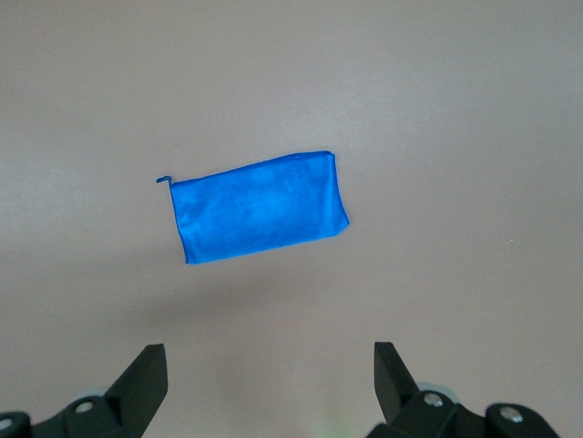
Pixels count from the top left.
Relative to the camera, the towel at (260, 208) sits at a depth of 61.5 centimetres.
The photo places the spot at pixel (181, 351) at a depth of 64.9 centimetres.
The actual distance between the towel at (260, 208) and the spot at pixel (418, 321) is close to 35.5 centimetres.
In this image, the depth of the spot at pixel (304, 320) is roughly 64.3 centimetres.
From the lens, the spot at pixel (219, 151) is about 60.3 centimetres away.
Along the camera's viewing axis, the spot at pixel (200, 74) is 58.3 centimetres out.
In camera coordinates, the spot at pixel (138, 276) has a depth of 62.9 centimetres.
